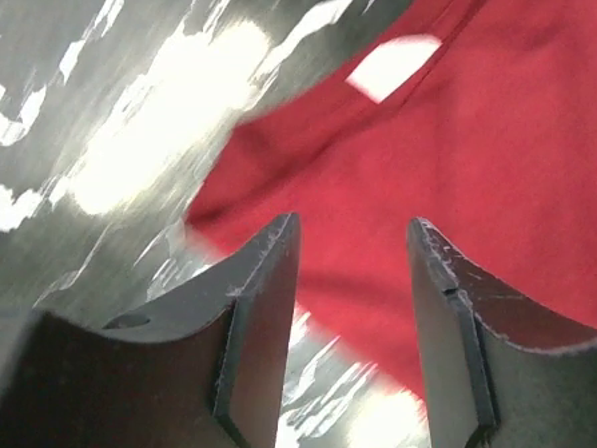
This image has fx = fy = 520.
What would you say the width of the white label is, in centimetres? -> ~2.1 cm
What is the maximum extent of the white label, in centimetres? -> ~4.1 cm
Find the real distance, not the image one, between the white label at [394, 60] and the maroon t-shirt at [581, 134]. Measure in centimetres. -> ~10.7 cm
